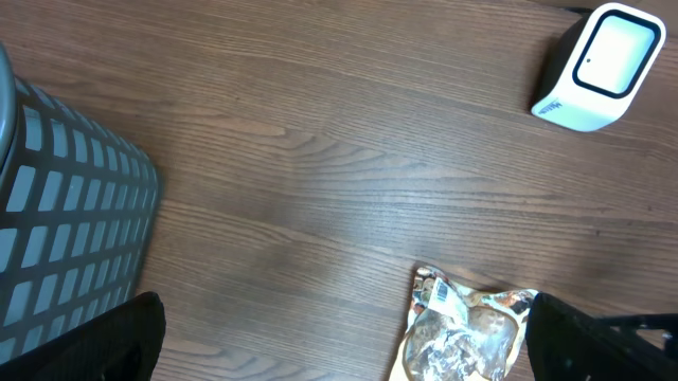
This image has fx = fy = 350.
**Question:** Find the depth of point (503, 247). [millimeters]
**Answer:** The depth is 444 millimeters.

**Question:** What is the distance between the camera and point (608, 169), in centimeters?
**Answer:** Depth: 45.8 centimeters.

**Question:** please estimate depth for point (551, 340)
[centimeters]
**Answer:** Looks like 8.0 centimeters.

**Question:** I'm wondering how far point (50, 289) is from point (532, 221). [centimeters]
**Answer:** About 50.2 centimeters apart.

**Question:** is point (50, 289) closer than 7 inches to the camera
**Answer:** no

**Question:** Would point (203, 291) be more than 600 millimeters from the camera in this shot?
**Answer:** no

